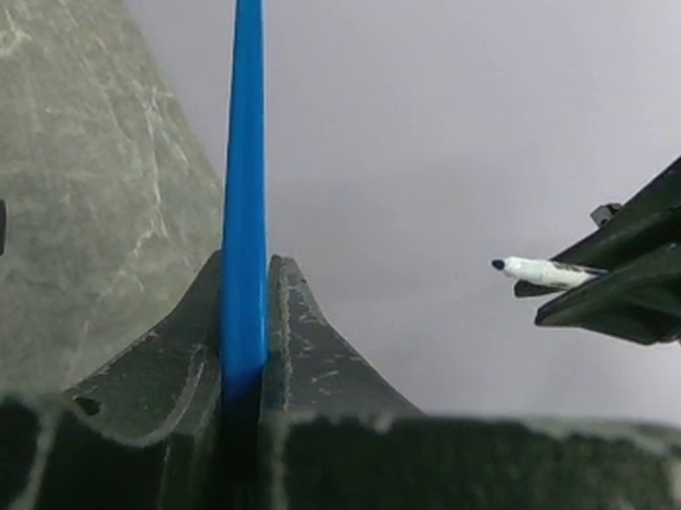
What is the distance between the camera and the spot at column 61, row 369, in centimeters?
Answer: 43.6 cm
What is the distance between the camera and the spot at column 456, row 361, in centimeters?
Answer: 81.0 cm
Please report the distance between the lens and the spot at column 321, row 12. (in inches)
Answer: 32.1 in
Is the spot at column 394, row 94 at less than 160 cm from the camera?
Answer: Yes
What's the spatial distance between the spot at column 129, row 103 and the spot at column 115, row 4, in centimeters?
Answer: 17.1 cm
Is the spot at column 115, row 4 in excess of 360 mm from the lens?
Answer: Yes
